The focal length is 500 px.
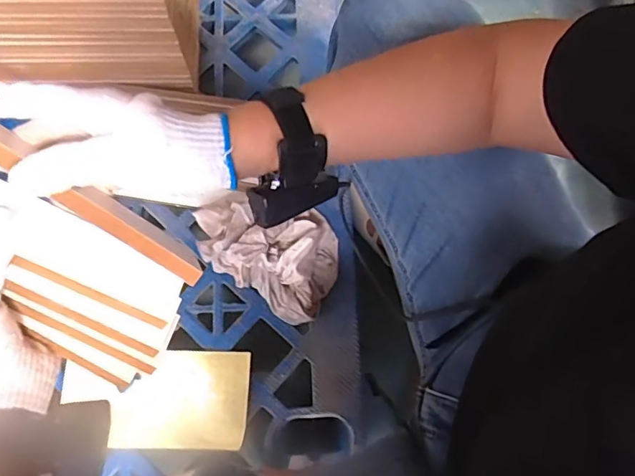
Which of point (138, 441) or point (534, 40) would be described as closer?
point (534, 40)

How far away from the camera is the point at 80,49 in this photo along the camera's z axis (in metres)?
0.671

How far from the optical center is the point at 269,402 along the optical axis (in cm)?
67.9

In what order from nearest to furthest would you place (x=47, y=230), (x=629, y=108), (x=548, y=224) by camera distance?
(x=629, y=108) → (x=47, y=230) → (x=548, y=224)

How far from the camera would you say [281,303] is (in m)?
0.685

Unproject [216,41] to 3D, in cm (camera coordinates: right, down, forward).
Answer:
(-16.4, -31.9, 82.1)

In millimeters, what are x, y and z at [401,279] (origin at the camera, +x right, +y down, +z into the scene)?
(89, 45, 532)

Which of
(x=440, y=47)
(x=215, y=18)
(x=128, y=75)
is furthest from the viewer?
(x=215, y=18)

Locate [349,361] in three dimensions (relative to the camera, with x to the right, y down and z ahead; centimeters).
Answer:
(4.4, 17.1, 69.6)

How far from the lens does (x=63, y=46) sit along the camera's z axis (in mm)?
663

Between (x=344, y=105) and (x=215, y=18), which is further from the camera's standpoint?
(x=215, y=18)

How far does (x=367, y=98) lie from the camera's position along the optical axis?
355mm

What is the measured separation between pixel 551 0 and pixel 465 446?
102.4cm

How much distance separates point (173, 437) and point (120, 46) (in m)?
0.519

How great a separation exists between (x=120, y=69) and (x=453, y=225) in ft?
1.726

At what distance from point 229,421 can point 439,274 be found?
356mm

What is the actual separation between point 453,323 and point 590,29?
27.4cm

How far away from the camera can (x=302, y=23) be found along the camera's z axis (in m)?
0.834

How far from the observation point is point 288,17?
0.840 meters

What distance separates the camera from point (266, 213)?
0.393 m

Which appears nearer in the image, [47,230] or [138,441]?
[47,230]

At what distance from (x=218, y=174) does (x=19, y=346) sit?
0.163 m

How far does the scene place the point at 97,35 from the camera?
642mm
